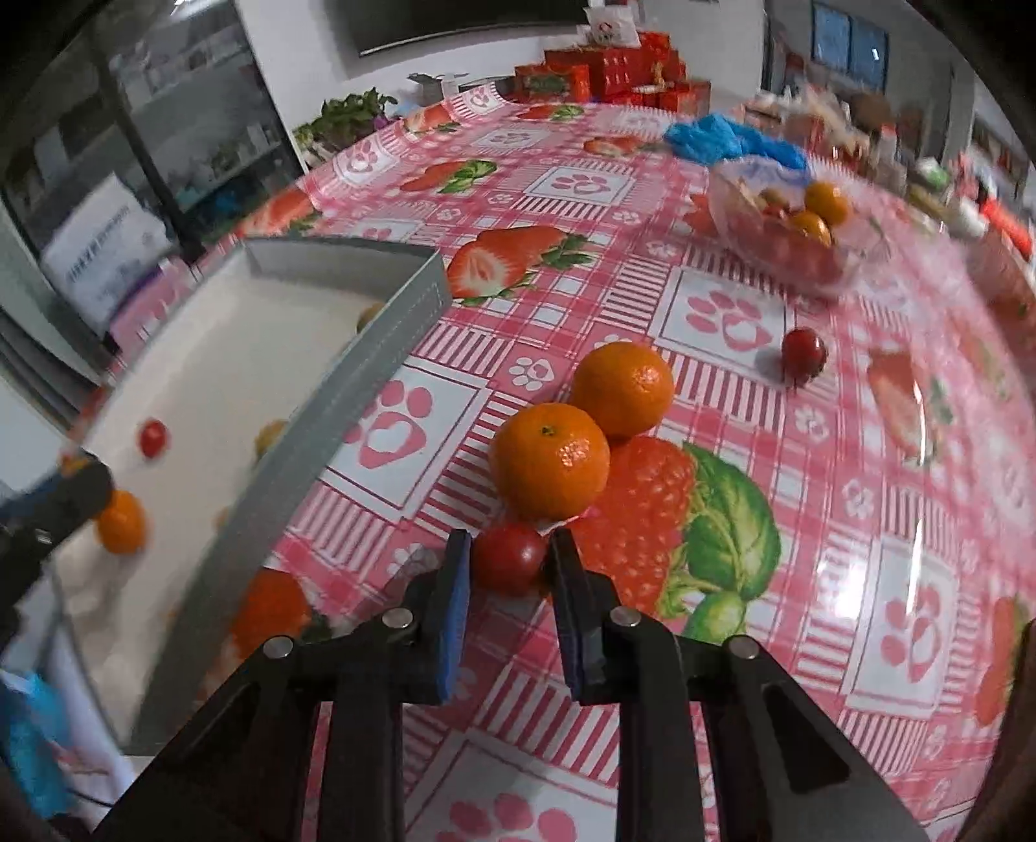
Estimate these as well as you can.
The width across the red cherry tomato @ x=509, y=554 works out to 2 cm.
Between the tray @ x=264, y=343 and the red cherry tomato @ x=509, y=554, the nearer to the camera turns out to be the red cherry tomato.
